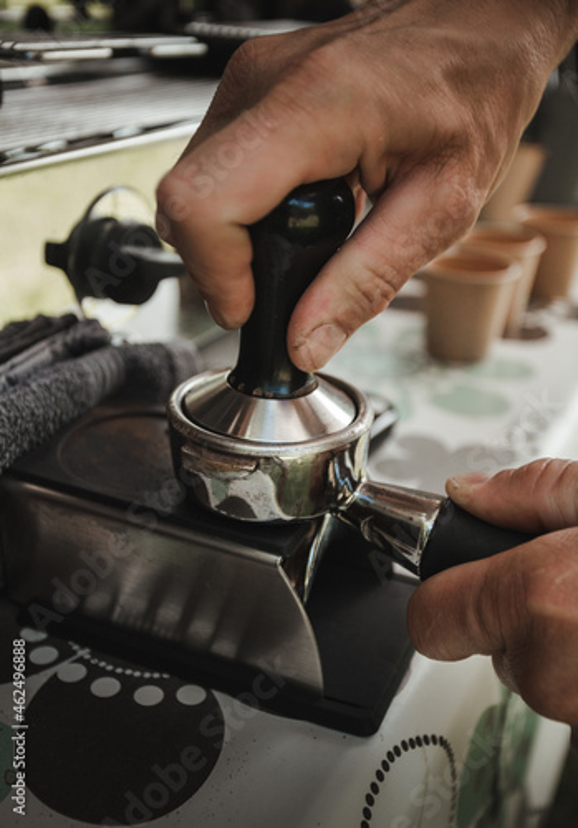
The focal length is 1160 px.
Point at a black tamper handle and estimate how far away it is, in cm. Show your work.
Pixel: (287, 282)
Opposite edges: (252, 394), (320, 181)
Size in the image = √((320 - 252)² + (394 - 181)²) = 224 px
Physical size ≈ 7.2 cm
Depth = focal length × physical size / size in the image = 1160 × 7.2 / 224 = 37.3 cm
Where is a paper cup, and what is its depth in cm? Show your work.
Pixel: (517, 250)
Opposite edges: (504, 222), (519, 332)
Size in the image = √((519 - 504)² + (332 - 222)²) = 111 px
Physical size ≈ 7.4 cm
Depth = focal length × physical size / size in the image = 1160 × 7.4 / 111 = 77.3 cm
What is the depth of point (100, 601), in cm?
43.3
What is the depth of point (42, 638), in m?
0.440
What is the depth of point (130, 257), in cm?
51.8
